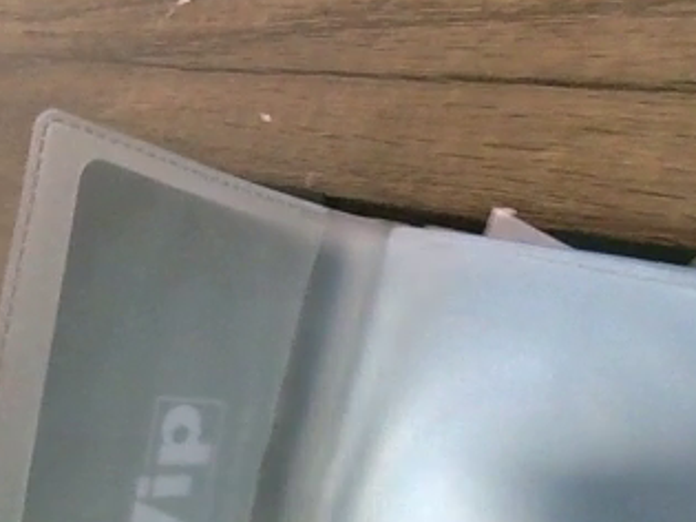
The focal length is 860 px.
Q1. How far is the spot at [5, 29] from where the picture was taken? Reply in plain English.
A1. The spot at [5, 29] sits 0.241 meters from the camera.

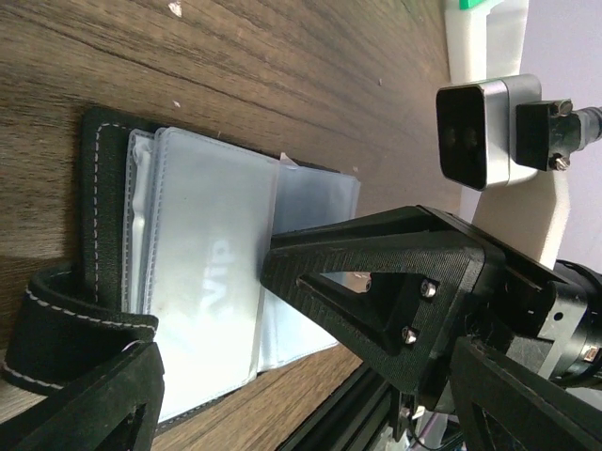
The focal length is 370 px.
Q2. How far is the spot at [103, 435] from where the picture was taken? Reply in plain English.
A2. The spot at [103, 435] sits 0.068 meters from the camera.

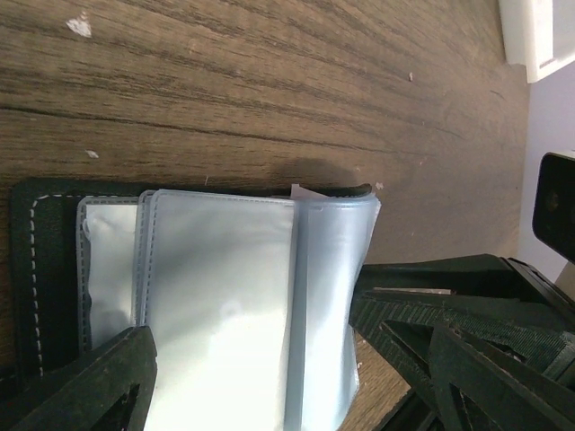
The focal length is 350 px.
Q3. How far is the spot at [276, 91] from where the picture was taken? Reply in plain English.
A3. The spot at [276, 91] sits 0.135 meters from the camera.

